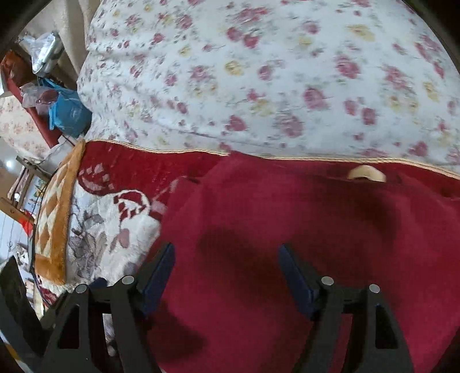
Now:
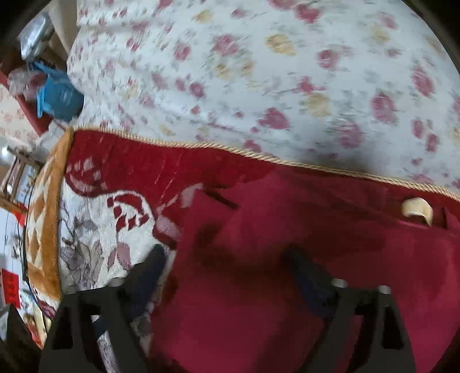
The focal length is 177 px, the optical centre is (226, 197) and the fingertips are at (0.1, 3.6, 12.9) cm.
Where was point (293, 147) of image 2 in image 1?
[253, 144]
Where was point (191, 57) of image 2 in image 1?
[177, 83]
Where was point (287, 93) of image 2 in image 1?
[241, 103]
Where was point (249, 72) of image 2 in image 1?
[215, 91]
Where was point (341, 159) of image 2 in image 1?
[291, 147]
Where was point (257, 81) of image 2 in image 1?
[221, 97]
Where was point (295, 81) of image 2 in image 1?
[245, 93]
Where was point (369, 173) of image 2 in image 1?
[318, 156]
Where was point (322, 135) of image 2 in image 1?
[271, 130]
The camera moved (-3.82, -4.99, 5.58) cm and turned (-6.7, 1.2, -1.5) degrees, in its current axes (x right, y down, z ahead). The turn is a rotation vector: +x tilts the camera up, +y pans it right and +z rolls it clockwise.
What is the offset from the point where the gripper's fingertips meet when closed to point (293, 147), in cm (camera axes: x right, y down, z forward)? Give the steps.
In image 1: (253, 144)
Lens distortion: too large to triangulate
Depth ≈ 17.9 cm
Right of the camera ≈ 7.3 cm
Down from the camera ≈ -5.5 cm
From the fingertips = (right, down, depth) - fingertips = (7.3, -5.5, 17.9) - (0.1, 3.6, 12.9) = (7.2, -9.1, 5.0) cm
Between the fingers? no
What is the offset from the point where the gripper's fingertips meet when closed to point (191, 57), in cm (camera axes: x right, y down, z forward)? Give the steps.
In image 1: (177, 83)
Lens distortion: too large to triangulate
Depth ≈ 15.7 cm
Right of the camera ≈ -4.2 cm
Down from the camera ≈ -16.5 cm
From the fingertips = (right, down, depth) - fingertips = (-4.2, -16.5, 15.7) - (0.1, 3.6, 12.9) = (-4.3, -20.1, 2.8) cm
Between the fingers? no
